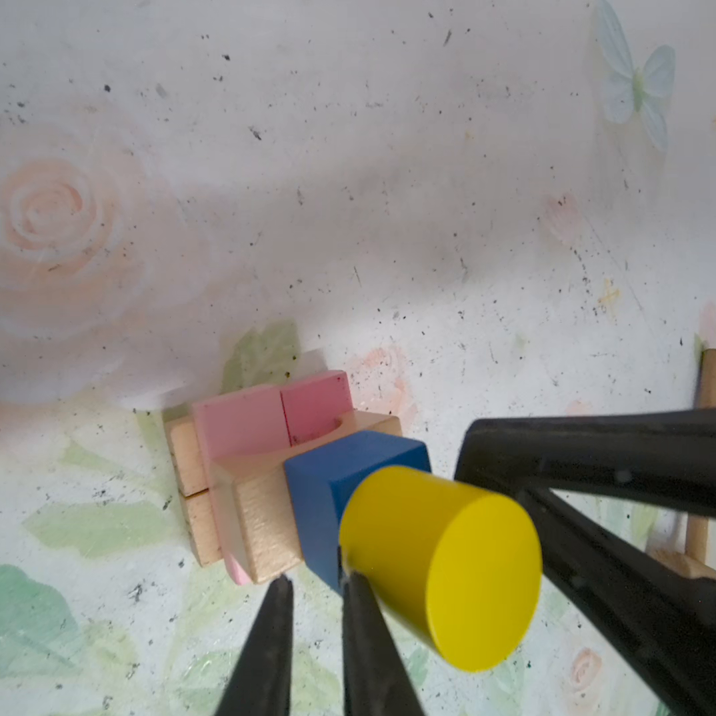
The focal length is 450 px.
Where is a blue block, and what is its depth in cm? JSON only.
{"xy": [334, 476], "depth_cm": 10.9}
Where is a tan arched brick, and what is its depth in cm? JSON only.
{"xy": [264, 518], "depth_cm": 12.7}
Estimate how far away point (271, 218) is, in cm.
19.6
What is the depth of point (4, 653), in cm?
14.7
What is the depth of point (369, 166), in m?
0.220
